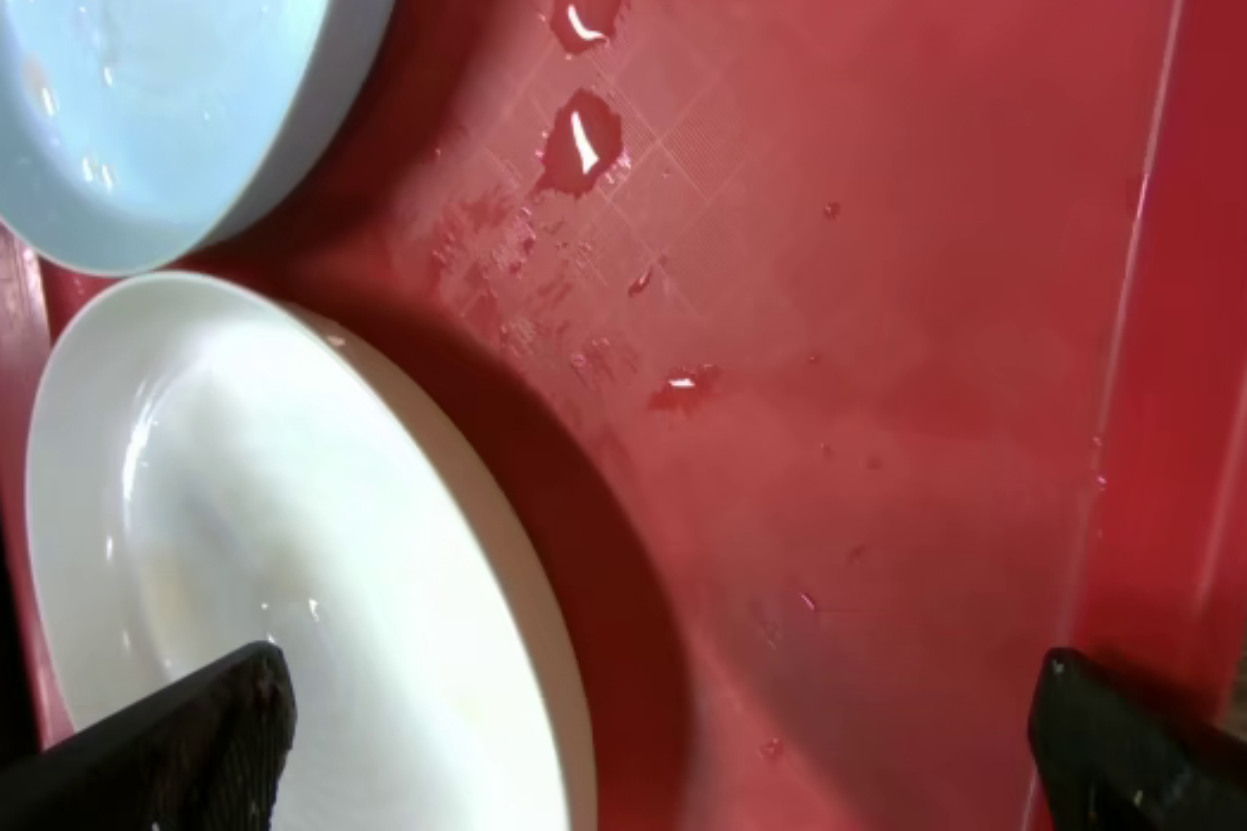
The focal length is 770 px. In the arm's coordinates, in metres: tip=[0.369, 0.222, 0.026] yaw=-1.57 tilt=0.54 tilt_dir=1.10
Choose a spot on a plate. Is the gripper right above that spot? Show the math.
Plate: at (270, 505)
Spot straight below the gripper: (757, 586)
Gap right in the picture ~ -0.119 m
Gap up in the picture ~ -0.006 m (measured in the arm's xy plane; from this camera angle, the point appears above the landing spot)
Picture right, in the arm's axes = (cos(yaw), sin(yaw)) = (cos(-1.57), sin(-1.57)) = (0.001, -1.000)
Picture up, in the arm's axes = (-sin(yaw), cos(yaw)) = (1.000, 0.001)
Move = gap right * picture right + gap up * picture up = -0.119 * (0.001, -1.000) + (-0.006) * (1.000, 0.001) = (-0.006, 0.119) m
Goal = tip + move = (0.369, 0.222) + (-0.006, 0.119) = (0.363, 0.341) m
Distance to move = sqrt((-0.006)**2 + 0.119**2) = 0.119 m
Lined up (within 0.02 m)? 0.119 >= 0.02, so no
